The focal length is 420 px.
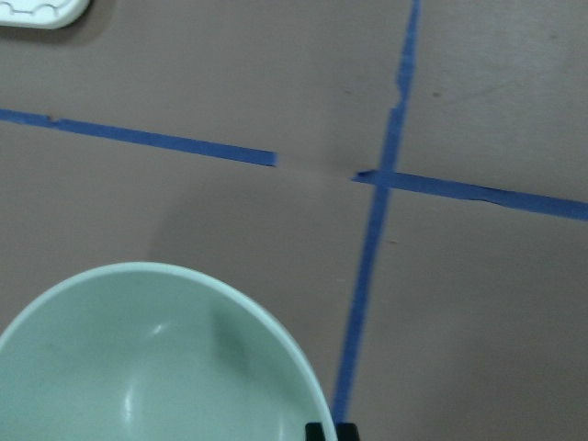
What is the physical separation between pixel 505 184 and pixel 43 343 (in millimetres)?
246

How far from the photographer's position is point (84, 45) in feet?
1.120

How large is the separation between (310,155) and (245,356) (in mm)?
132

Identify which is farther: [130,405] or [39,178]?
[39,178]

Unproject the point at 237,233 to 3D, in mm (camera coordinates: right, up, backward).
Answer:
(-38, -10, -278)

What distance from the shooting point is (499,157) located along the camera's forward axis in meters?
0.243

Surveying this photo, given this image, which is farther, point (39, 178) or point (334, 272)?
point (39, 178)

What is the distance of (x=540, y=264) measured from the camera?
0.229 meters

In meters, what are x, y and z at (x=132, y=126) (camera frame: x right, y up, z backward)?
(-0.120, 0.069, -0.314)

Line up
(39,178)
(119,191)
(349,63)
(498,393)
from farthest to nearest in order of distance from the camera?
(39,178) → (119,191) → (349,63) → (498,393)

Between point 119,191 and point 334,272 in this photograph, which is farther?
point 119,191

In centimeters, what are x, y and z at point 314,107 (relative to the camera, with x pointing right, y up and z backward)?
(1.3, 7.3, -27.8)

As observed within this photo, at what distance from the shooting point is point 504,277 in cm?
23.2

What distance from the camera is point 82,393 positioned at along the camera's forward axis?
0.191 meters

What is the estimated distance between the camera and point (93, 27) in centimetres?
34.2

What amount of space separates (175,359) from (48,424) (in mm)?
59

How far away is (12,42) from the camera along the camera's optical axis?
36.2 cm

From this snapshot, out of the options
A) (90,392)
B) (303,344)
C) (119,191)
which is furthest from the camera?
(119,191)

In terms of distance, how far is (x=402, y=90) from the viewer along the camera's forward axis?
10.43 inches

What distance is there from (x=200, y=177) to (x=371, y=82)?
130mm

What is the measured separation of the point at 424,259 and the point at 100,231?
22.3 cm

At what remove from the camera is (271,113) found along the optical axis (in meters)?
0.286

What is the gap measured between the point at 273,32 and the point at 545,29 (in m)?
0.170
